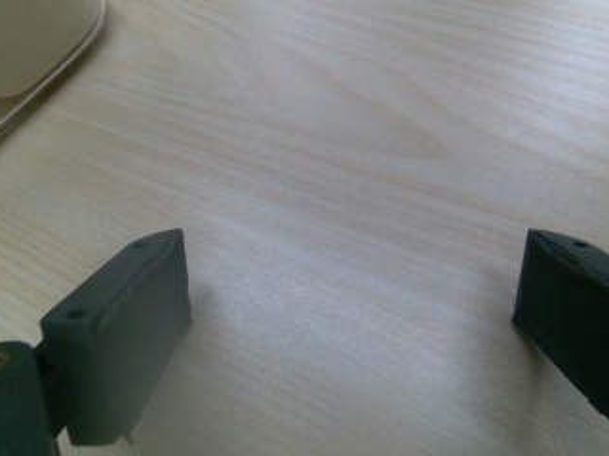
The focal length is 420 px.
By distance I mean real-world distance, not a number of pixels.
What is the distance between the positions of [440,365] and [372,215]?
0.043 m

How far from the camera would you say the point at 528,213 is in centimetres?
11.5

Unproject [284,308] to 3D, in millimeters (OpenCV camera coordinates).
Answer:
(-5, 20, 104)

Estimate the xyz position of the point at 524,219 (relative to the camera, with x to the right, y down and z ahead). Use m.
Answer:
(0.062, -0.002, 0.114)

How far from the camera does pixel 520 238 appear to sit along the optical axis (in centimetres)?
11.1

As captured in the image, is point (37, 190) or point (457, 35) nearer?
point (37, 190)

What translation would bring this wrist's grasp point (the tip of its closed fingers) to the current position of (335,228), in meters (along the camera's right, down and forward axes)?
(-0.004, -0.006, 0.002)

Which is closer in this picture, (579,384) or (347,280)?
(579,384)

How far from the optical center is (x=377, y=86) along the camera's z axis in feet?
0.460

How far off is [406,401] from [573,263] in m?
0.046

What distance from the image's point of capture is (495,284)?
0.105m

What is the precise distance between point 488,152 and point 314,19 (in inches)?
3.33

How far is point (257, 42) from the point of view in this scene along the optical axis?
15.3 cm

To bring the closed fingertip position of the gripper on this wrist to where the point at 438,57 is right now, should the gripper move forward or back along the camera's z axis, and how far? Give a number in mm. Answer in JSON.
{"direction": "forward", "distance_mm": 34}

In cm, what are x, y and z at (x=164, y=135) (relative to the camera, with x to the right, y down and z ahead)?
(-4.4, -2.9, 13.2)

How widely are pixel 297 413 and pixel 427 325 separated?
0.037m

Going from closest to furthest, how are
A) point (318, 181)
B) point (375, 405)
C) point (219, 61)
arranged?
point (375, 405) → point (318, 181) → point (219, 61)

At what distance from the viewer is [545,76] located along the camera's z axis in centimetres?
14.0

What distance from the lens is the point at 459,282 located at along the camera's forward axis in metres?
0.106

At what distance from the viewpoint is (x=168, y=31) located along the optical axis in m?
0.157

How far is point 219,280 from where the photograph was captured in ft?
0.354

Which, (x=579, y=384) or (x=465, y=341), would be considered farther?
(x=465, y=341)

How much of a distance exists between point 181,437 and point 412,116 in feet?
0.364

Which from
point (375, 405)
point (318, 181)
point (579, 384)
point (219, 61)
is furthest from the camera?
point (219, 61)

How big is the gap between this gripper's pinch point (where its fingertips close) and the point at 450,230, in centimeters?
2.8

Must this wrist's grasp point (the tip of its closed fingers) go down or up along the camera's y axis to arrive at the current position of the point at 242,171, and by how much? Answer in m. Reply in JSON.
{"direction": "up", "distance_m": 0.023}

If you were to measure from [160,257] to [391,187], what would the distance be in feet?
0.228
